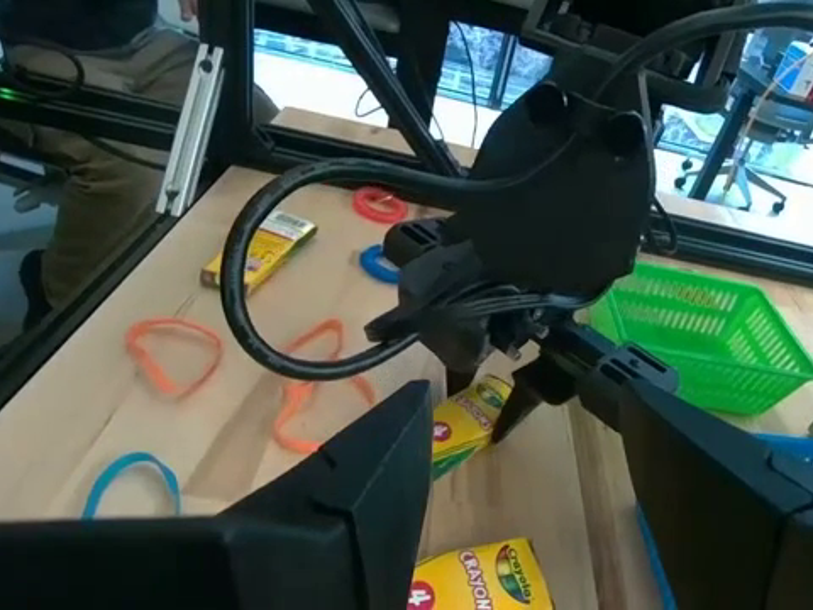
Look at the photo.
Determine the left-right offset of the yellow crayon box seen at (486, 576) from the fingertips.
left by 0.4 inches
To aim straight at the yellow packet seen at (464, 415), how far up or down in the gripper's own frame should the gripper travel?
down by 4.8 inches
I'm aiming for the yellow packet seen at (464, 415): left or right from here?
left
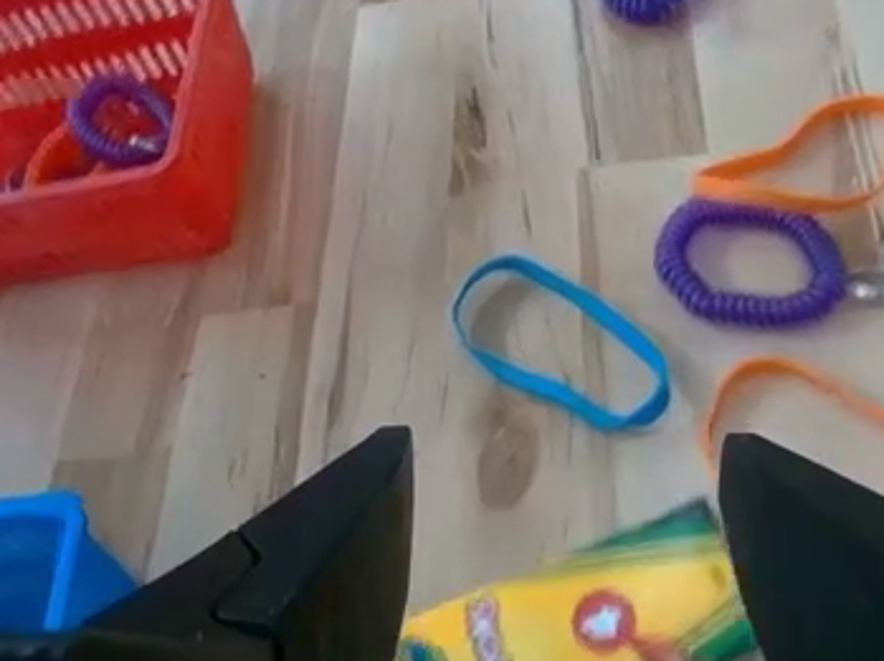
Determine the left-right offset of the purple coil seen at (771, 310) from the fingertips.
right by 2.7 inches
To aim straight at the yellow crayon-style packet seen at (583, 634), how far up or down in the gripper's own frame should the gripper travel?
down by 3.1 inches
I'm aiming for the yellow crayon-style packet seen at (583, 634): left or right from here?
right
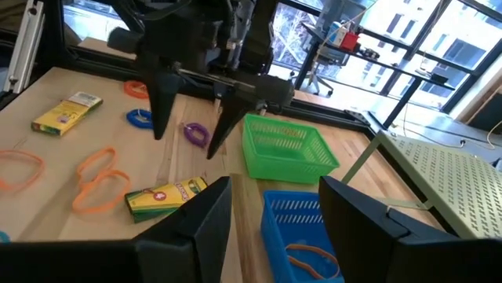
Determine the left-right offset of the yellow crayon box seen at (61, 118) from the fingertips.
left by 11.1 inches
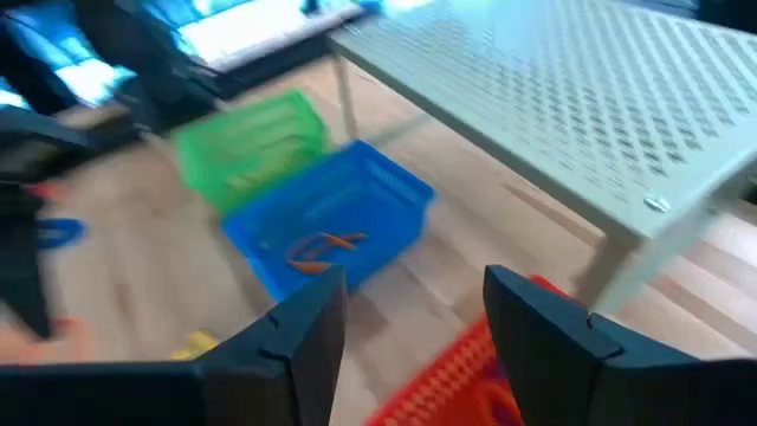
Determine the left-right offset of the blue basket seen at (356, 194) from the fingertips.
left by 1.7 inches
